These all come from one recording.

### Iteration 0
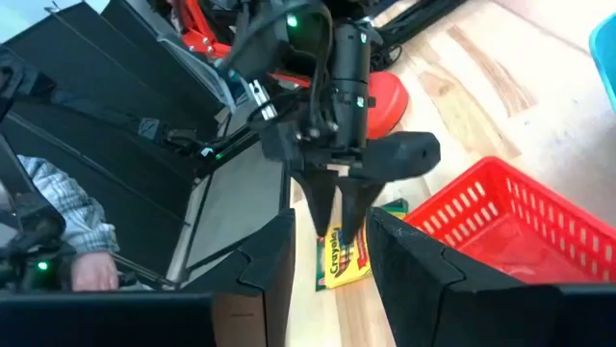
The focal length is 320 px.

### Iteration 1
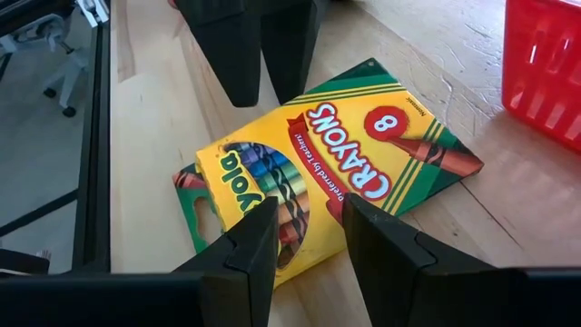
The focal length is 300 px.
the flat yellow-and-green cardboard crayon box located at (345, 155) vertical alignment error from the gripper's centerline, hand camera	up 1.6 cm
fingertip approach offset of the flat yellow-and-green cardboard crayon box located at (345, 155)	1.8 cm
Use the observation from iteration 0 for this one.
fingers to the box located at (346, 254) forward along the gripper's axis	18.5 cm
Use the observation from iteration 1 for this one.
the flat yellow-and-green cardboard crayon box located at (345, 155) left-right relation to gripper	right
